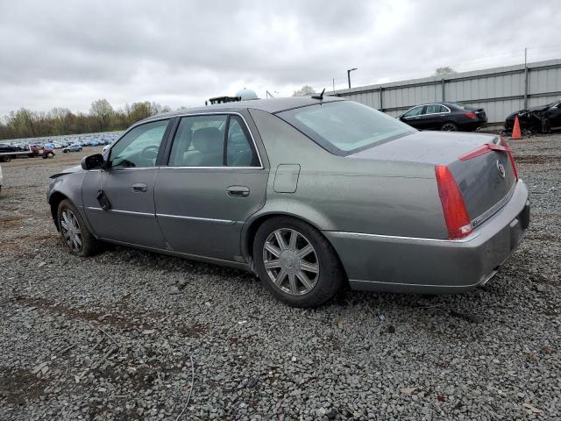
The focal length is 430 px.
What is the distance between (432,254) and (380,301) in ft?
2.93

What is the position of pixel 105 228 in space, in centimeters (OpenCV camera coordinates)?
(-182, 19, 445)

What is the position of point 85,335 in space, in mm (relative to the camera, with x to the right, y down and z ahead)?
(-1408, 902, 3084)

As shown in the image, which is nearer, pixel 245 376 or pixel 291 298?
pixel 245 376

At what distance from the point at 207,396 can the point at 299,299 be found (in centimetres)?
101

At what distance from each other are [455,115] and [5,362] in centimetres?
1626

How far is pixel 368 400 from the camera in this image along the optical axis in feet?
7.14

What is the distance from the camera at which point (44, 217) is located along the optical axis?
299 inches

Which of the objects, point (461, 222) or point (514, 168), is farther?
point (514, 168)

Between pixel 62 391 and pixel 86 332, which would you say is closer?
pixel 62 391

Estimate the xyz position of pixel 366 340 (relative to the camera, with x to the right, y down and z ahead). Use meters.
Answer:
(0.55, 0.83, 2.72)

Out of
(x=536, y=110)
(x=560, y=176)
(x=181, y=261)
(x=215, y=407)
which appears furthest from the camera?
(x=536, y=110)

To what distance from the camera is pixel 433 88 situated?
22.8 meters

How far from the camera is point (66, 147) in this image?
56781 mm

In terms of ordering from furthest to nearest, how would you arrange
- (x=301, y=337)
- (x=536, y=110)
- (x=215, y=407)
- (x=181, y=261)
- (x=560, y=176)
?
(x=536, y=110) → (x=560, y=176) → (x=181, y=261) → (x=301, y=337) → (x=215, y=407)

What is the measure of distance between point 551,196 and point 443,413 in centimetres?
492

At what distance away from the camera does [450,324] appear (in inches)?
110

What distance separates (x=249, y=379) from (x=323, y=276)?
0.84m

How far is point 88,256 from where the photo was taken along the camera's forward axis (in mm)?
4898

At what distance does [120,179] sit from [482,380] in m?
3.46

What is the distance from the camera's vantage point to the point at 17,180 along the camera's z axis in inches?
621

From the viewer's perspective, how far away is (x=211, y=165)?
136 inches

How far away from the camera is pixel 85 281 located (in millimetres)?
4184
